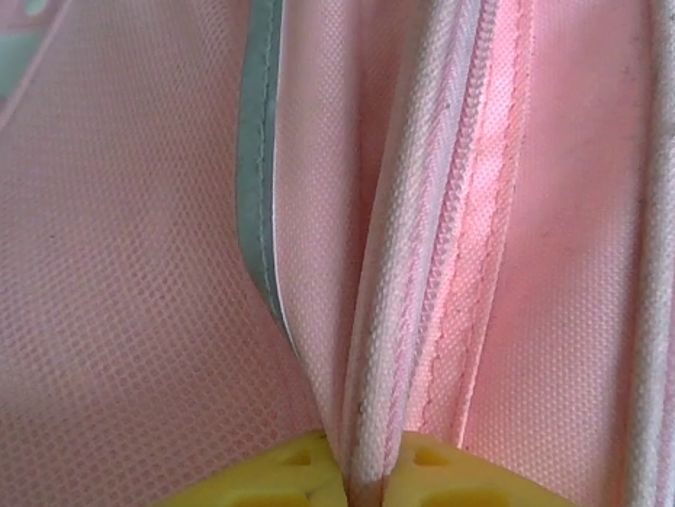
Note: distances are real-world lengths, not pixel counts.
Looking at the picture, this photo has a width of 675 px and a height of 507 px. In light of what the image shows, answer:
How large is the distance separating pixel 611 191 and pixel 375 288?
0.167 feet

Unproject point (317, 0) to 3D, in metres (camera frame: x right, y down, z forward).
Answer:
(-0.004, -0.048, 0.108)

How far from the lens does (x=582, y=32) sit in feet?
0.37

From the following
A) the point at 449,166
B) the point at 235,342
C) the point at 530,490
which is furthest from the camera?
the point at 235,342

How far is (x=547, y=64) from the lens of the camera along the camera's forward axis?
0.11 m

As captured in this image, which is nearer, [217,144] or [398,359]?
[398,359]

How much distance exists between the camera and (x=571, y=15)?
114 mm

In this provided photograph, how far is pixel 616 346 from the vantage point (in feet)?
0.30

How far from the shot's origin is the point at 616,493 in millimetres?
87

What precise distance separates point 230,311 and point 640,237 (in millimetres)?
81

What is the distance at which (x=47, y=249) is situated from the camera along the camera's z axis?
145 mm

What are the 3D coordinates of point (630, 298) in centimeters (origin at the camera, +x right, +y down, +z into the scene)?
(4.9, 0.7, 9.4)

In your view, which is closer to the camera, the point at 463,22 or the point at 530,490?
the point at 530,490

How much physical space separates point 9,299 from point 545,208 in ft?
0.41

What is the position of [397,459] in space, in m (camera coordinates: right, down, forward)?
(0.008, 0.028, 0.079)

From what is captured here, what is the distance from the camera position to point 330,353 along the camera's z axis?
0.09 meters

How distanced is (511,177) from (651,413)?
0.05 meters

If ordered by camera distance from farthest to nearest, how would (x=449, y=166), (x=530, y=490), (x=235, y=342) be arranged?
(x=235, y=342) → (x=449, y=166) → (x=530, y=490)

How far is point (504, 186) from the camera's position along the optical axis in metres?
0.11

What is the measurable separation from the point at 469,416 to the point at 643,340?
30 millimetres

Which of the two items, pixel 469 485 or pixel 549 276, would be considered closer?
pixel 469 485

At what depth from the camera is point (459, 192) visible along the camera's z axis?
3.65 inches

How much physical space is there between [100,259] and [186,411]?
45mm
